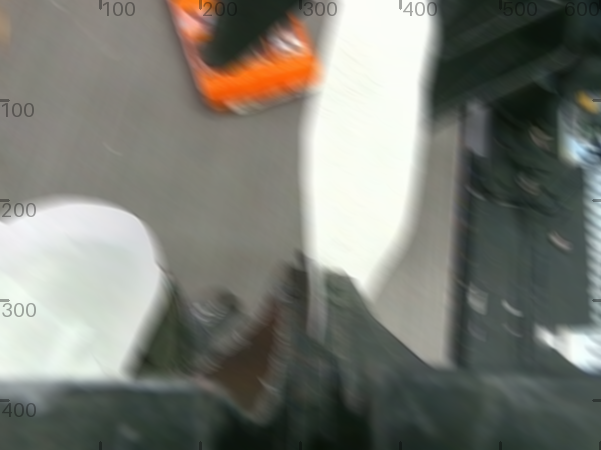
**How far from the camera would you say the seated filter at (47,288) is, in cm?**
around 27cm

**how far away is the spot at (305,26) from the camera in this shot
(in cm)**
around 54cm

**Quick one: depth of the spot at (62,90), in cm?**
around 50cm

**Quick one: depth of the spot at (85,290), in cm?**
around 27cm

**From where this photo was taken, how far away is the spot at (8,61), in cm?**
around 50cm

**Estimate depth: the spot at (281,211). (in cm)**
around 47cm

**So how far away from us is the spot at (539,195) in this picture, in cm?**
around 48cm

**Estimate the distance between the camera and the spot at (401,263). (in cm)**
around 46cm

